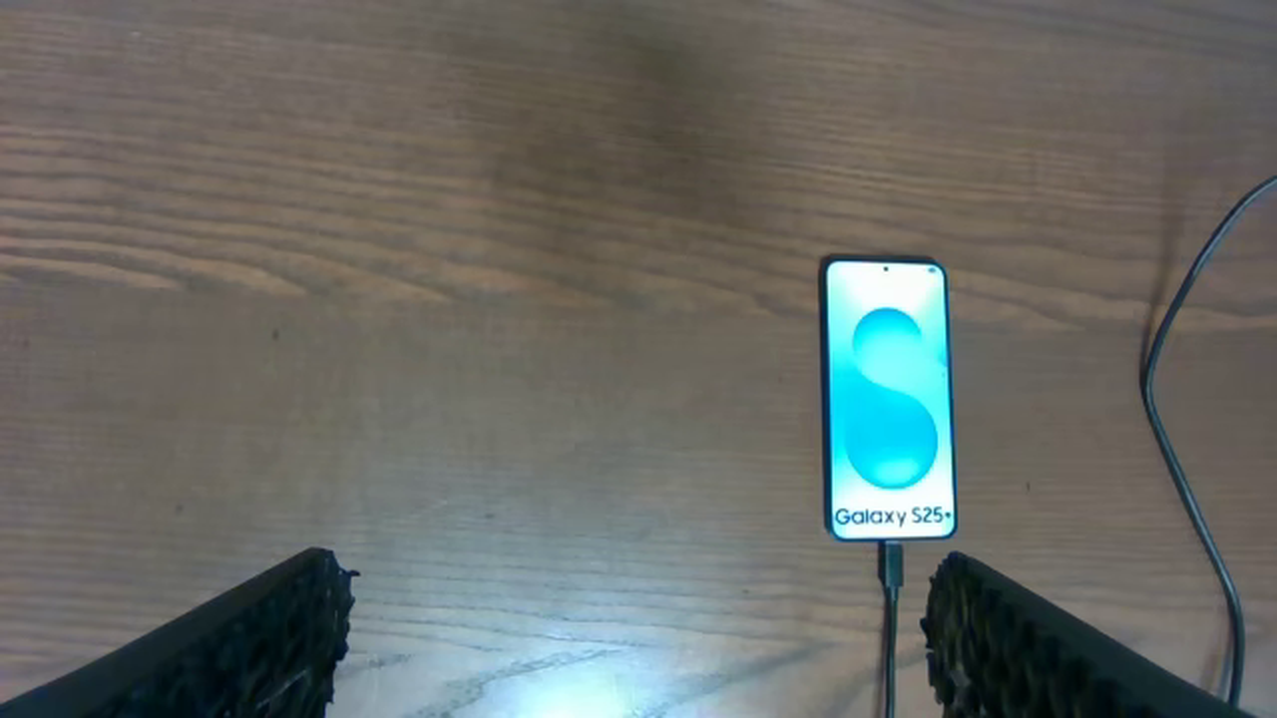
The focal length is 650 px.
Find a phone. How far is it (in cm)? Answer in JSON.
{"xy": [884, 292], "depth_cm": 36.9}
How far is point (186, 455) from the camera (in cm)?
31.8
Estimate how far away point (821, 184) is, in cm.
38.1
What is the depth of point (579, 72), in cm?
36.8
